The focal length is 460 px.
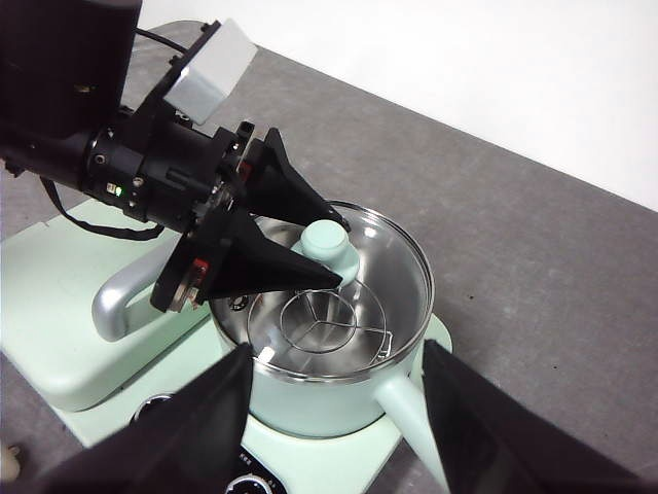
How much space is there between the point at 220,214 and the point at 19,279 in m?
0.238

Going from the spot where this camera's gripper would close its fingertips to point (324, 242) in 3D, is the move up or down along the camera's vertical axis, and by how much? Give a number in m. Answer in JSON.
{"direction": "up", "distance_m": 0.032}

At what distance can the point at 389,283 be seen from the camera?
36.1cm

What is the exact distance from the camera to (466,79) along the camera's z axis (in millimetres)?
693

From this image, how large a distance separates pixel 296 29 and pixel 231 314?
67.5 centimetres

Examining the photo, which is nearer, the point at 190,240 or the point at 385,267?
the point at 190,240

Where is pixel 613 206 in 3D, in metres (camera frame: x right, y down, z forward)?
(0.371, -0.052, 0.626)

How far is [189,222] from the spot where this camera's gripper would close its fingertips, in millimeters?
158

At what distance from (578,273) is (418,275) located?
298 millimetres

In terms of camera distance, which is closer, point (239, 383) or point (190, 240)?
point (239, 383)

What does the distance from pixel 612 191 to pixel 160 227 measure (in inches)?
23.78

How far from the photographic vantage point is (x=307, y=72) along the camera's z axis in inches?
33.15

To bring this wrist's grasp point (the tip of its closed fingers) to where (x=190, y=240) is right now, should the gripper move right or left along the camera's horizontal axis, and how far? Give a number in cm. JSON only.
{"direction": "left", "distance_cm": 7.8}

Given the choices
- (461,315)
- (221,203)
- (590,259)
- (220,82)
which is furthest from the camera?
(590,259)

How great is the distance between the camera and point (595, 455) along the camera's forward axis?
0.235ft

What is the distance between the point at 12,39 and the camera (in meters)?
0.192

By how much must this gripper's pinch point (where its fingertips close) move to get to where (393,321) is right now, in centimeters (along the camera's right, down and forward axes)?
(4.2, 2.9, 23.5)

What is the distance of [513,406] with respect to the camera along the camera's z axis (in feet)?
0.283

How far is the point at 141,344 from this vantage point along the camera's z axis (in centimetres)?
34.9

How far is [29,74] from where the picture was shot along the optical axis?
20.1 centimetres

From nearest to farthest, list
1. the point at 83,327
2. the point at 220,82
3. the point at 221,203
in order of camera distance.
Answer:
the point at 220,82, the point at 221,203, the point at 83,327

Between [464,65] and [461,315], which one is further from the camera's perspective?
[464,65]

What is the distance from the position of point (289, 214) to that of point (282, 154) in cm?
4.5

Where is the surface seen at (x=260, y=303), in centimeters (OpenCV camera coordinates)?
(-6.0, 4.5, 36.0)

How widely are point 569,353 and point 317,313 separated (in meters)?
0.276

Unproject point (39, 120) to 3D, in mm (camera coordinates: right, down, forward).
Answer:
(-140, -58, 218)

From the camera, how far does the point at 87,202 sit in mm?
446
